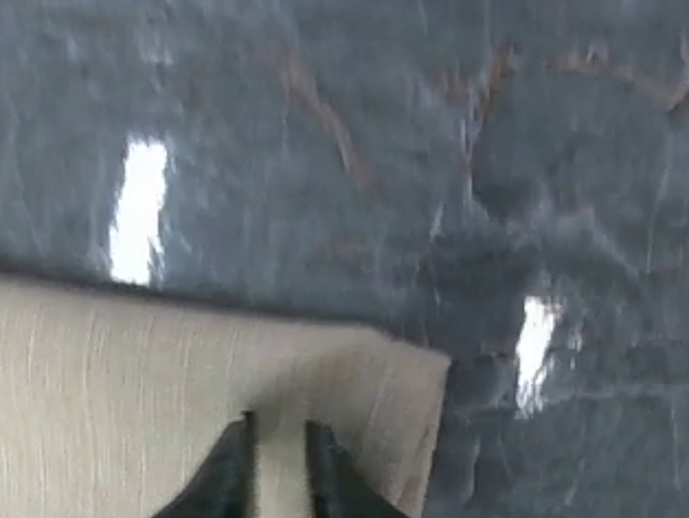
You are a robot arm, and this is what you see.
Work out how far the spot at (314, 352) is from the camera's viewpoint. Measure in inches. Around 6.1in.
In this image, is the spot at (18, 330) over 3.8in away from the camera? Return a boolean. True
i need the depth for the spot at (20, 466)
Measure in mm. Around 164mm.
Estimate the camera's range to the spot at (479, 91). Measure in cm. Around 14.8cm.
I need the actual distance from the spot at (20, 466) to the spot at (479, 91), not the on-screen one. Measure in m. Around 0.112m.
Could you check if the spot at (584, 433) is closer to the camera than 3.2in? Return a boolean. False
